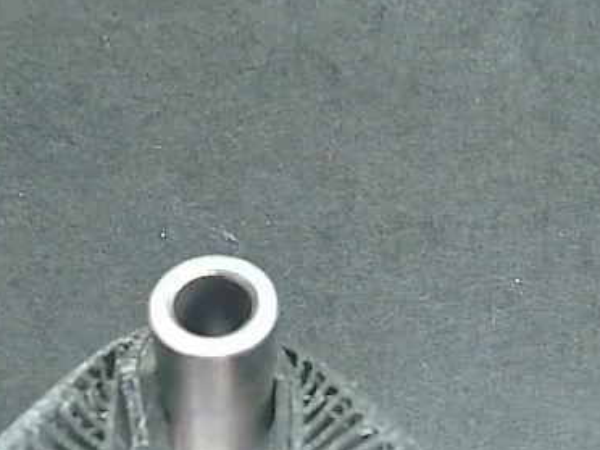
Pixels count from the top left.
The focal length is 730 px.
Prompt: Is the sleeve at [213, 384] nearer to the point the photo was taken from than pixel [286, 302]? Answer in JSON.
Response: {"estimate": true}

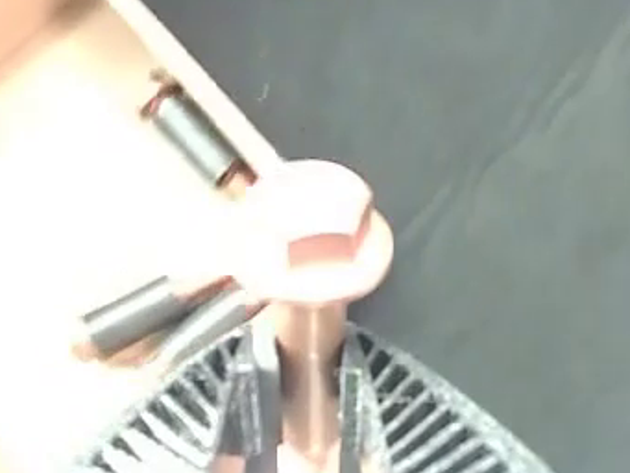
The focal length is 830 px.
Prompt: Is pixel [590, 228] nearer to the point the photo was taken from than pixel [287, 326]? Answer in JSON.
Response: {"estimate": false}

